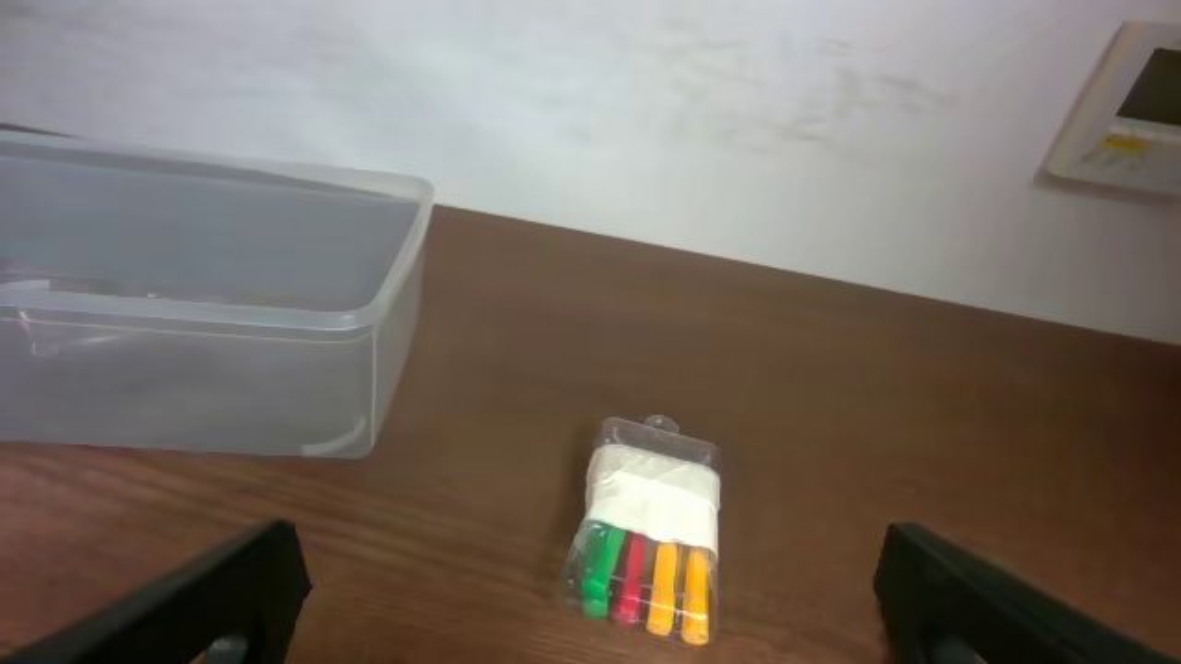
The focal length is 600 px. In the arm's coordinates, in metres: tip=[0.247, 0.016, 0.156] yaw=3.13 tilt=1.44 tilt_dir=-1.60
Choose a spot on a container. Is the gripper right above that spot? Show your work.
Container: pixel (211, 277)
Where the gripper would land: below the image
Error right in the image ≈ -0.256 m
Error up in the image ≈ 0.322 m
Image right, in the arm's axes = (cos(yaw), sin(yaw)) = (cos(3.13), sin(3.13)) = (-1.000, 0.012)
Image up, in the arm's axes = (-sin(yaw), cos(yaw)) = (-0.012, -1.000)
Move = error right × image right + error up × image up = -0.256 × (-1.000, 0.012) + 0.322 × (-0.012, -1.000) = (0.252, -0.325) m
Goal = tip + move = (0.247, 0.016) + (0.252, -0.325) = (0.499, -0.309) m
Distance to move = √(0.252² + (-0.325)²) = 0.411 m
Lined up (within 0.02 m)? 0.411 ≥ 0.02, so no
